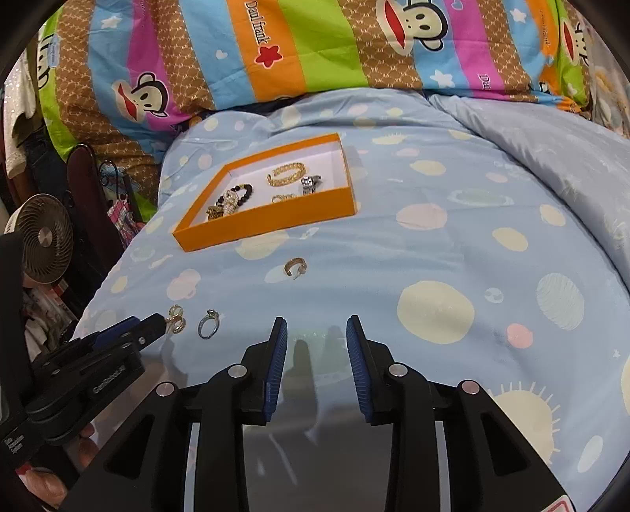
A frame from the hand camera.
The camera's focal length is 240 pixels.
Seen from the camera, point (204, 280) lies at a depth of 215 millimeters.
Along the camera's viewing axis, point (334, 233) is 211 millimeters out.
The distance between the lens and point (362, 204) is 237 millimeters.
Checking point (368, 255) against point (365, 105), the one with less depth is point (368, 255).
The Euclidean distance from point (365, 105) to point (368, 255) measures 434 millimeters.
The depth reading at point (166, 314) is 198 millimeters.
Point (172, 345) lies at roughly 170 millimeters from the camera.
